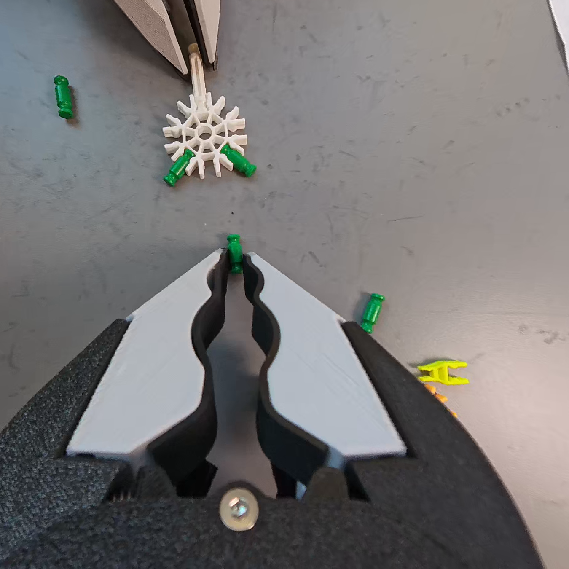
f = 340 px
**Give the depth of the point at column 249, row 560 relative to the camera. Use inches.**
1.8 inches.

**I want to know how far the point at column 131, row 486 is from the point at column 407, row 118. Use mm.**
182 millimeters.

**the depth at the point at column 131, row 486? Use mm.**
57 millimeters.

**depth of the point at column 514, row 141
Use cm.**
17.9 centimeters.

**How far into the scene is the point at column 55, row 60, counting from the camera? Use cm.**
14.8 centimeters.

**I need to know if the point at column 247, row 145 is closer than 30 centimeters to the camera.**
Yes.

